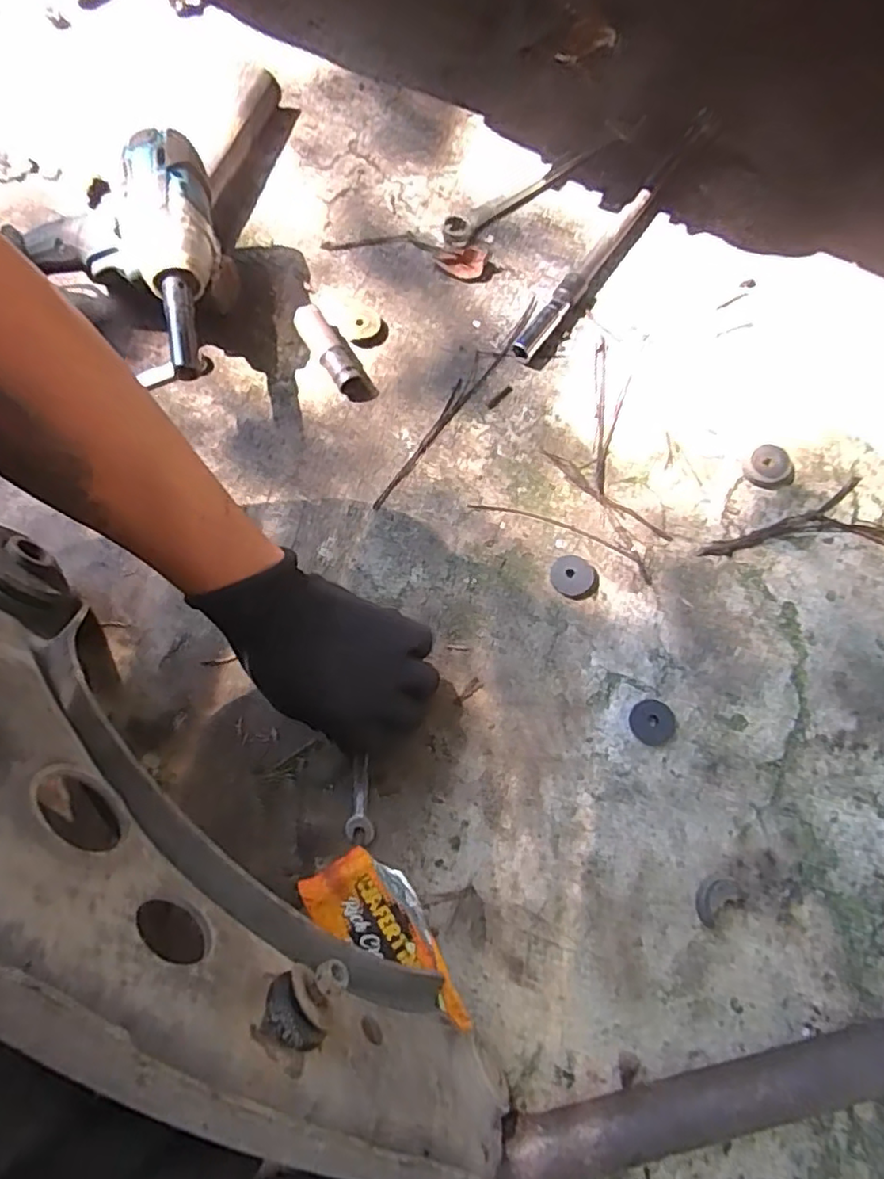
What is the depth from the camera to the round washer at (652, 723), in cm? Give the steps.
Edge pixels: (628, 723), (677, 723)
Actual span parallel to the image plane ~ 3.4 cm
Apparent span = 677 - 628 = 49 px
Focal length ~ 620 px
Depth = focal length * actual span / apparent span = 620 * 3.4 / 49 = 43.0 cm
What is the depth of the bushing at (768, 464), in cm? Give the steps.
Edge pixels: (742, 468), (794, 468)
Actual span parallel to the image plane ~ 4.0 cm
Apparent span = 794 - 742 = 52 px
Depth = focal length * actual span / apparent span = 620 * 4.0 / 52 = 47.7 cm
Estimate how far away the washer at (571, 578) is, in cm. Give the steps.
Edge pixels: (549, 578), (599, 578)
Actual span parallel to the image plane ~ 3.7 cm
Apparent span = 599 - 549 = 50 px
Depth = focal length * actual span / apparent span = 620 * 3.7 / 50 = 45.9 cm
